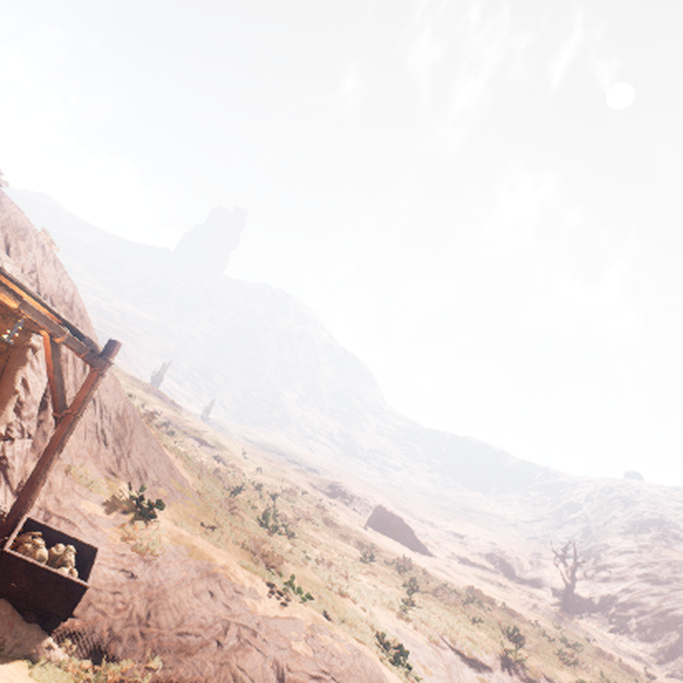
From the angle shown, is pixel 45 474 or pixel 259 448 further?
pixel 259 448

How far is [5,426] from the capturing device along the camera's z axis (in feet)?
35.3

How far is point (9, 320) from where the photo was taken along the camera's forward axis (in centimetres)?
1102

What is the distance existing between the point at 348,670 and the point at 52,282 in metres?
11.6

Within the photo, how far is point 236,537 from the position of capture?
52.9 feet

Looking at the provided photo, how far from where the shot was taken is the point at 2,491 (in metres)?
10.6

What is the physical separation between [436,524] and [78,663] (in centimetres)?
6939

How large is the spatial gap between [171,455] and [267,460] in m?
46.5

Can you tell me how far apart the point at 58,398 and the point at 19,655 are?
403cm

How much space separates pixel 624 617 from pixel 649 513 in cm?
2787

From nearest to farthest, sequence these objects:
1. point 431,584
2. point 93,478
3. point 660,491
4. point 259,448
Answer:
point 93,478, point 431,584, point 259,448, point 660,491

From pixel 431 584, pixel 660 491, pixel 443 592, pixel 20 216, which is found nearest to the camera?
pixel 20 216

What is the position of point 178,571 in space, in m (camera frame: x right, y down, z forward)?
(-3.28, 4.47, 11.13)

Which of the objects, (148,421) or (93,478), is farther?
(148,421)

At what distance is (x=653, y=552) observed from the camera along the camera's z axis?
64.3 meters

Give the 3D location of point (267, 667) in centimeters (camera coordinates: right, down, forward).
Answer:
(-131, 555, 999)

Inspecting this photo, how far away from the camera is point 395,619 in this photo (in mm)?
19966

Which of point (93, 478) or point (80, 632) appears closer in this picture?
point (80, 632)

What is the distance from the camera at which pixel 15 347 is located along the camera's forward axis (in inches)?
446

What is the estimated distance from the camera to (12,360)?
1123 centimetres

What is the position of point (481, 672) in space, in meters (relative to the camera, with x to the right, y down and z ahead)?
(4.79, 11.26, 20.29)

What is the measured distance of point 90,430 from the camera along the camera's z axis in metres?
13.8

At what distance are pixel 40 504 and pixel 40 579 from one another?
9.02 ft
